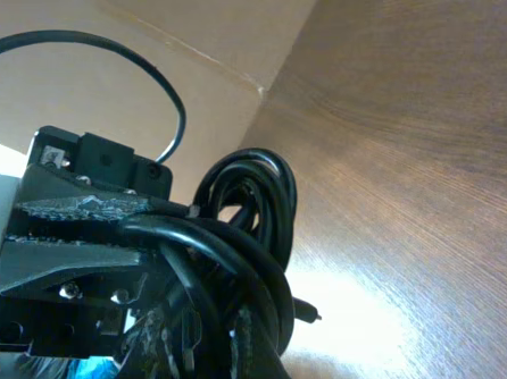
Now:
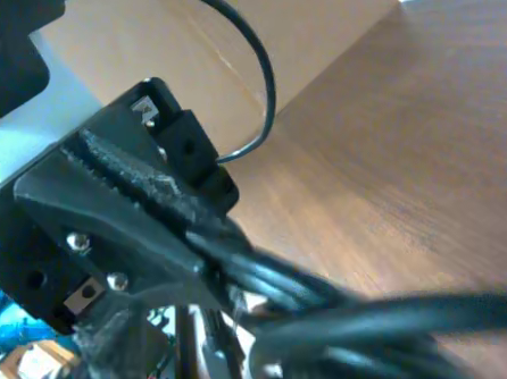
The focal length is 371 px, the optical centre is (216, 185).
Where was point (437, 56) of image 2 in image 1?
out of view
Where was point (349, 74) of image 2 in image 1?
[328, 19]
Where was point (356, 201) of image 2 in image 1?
[374, 145]
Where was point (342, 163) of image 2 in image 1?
[349, 112]
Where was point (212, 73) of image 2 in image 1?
[194, 70]
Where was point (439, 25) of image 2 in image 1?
out of view
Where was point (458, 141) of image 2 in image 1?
[461, 45]
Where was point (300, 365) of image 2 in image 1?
on the gripper
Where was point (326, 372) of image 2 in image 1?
on the gripper
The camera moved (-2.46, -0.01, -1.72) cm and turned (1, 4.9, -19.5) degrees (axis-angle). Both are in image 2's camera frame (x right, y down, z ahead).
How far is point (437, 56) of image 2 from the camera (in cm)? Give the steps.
Match in image 1: out of view, so can't triangulate
Estimated depth ≈ 59.9 cm
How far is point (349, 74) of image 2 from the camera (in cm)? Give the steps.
Match in image 1: (328, 19)
Lens distortion: small
Corrected for the turn = (328, 19) rotated by (-1, -4.9, 19.5) degrees = (340, 71)
Parallax in x = 340 - 349 = -9 px, too small to triangulate
Estimated depth ≈ 79.7 cm
